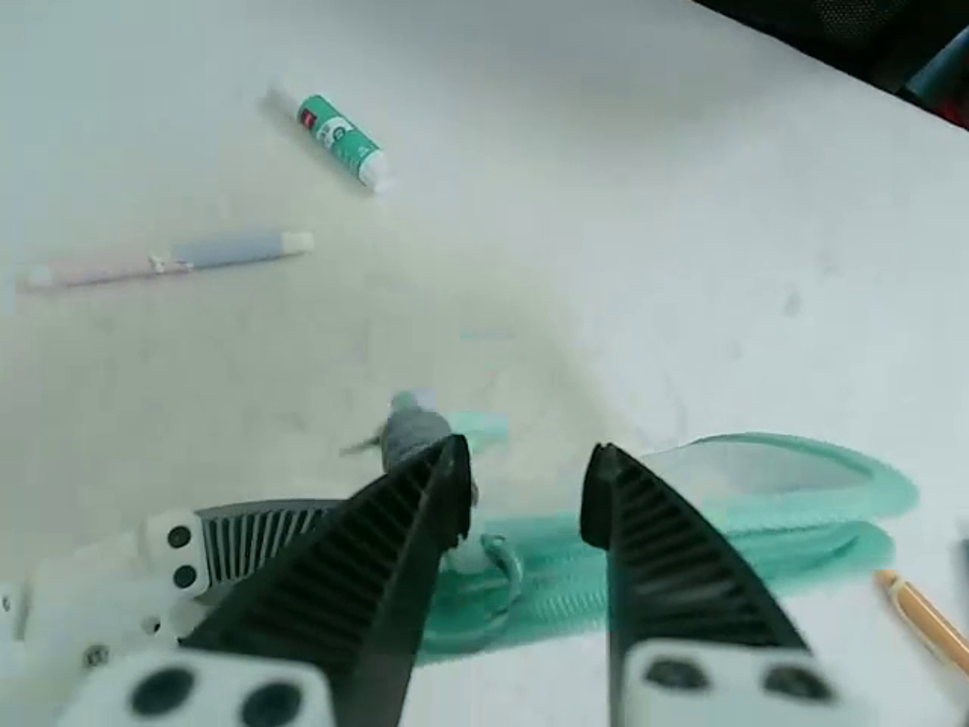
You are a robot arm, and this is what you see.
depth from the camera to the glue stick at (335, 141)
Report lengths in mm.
Approximately 358 mm
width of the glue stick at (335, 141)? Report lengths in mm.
Approximately 19 mm
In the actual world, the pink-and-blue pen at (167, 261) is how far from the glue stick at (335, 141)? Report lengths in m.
Approximately 0.104 m
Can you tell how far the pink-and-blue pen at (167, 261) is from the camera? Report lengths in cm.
Approximately 34.2 cm
